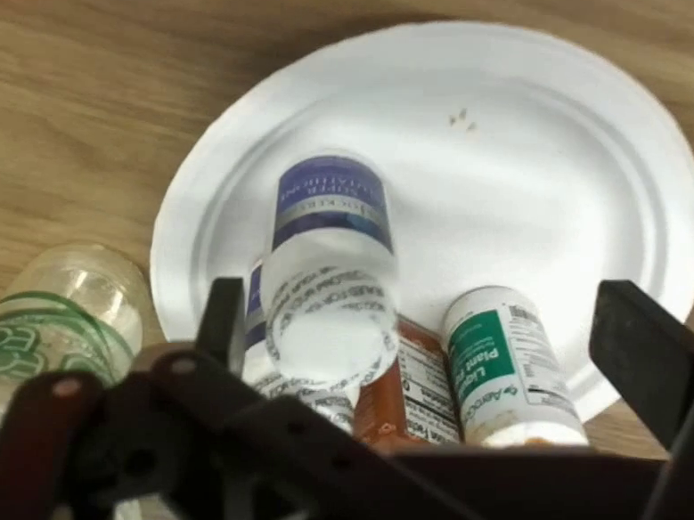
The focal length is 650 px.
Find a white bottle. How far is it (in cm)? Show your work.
Position in the image: (510, 391)
Edges: (453, 384), (555, 361)
Size in pixels = sqrt((555 - 453)^2 + (384 - 361)^2) = 105 px
Physical size ≈ 3.9 cm
Distance from the camera = focal length * physical size / size in pixels = 650 * 3.9 / 105 = 24.1 cm
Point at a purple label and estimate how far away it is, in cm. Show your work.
Position in the image: (332, 195)
Edges: (277, 202), (385, 204)
Size in pixels = sqrt((385 - 277)^2 + (204 - 202)^2) = 108 px
Physical size ≈ 3.8 cm
Distance from the camera = focal length * physical size / size in pixels = 650 * 3.8 / 108 = 22.9 cm
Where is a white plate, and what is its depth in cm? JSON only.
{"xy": [526, 148], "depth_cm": 24.8}
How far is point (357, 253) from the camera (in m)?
0.197
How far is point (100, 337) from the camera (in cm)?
23.2
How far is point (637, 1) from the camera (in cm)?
21.9
